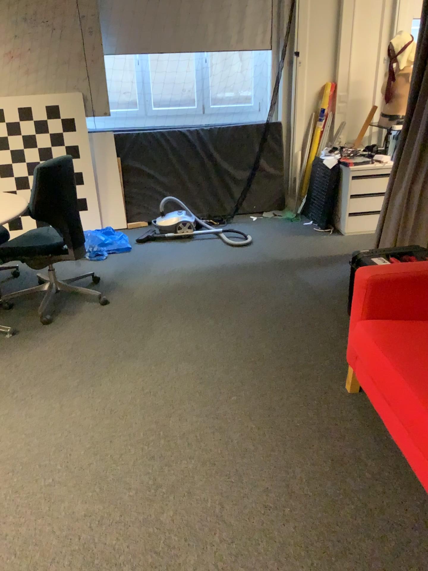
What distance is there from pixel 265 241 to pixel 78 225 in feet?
5.88

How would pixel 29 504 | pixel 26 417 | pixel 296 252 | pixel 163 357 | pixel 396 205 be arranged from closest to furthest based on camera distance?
pixel 29 504 → pixel 26 417 → pixel 163 357 → pixel 396 205 → pixel 296 252

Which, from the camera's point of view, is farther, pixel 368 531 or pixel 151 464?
pixel 151 464

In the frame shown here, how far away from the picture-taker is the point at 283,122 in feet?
15.6

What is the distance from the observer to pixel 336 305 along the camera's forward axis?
309cm

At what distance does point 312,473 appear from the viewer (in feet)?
6.01

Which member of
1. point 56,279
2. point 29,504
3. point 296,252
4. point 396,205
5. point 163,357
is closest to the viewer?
point 29,504

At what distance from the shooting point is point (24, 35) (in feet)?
13.5

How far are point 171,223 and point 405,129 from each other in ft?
7.01

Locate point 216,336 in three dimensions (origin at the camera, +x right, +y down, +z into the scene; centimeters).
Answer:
(2, 34, 278)

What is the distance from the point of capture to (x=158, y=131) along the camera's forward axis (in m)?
4.74

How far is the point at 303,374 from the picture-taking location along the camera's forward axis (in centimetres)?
241

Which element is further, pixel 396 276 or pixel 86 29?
pixel 86 29

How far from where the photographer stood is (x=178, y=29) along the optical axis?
4.41 m

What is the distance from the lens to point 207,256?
3.93m

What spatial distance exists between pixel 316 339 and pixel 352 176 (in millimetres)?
1986

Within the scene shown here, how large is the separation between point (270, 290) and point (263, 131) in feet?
7.25

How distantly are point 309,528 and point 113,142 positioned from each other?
12.8 feet

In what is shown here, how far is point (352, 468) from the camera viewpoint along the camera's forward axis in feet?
6.06

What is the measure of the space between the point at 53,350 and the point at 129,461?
1.01m

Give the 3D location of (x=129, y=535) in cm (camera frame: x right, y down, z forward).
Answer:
(-29, 87, 162)

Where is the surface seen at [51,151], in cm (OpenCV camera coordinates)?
(-148, -117, 436)
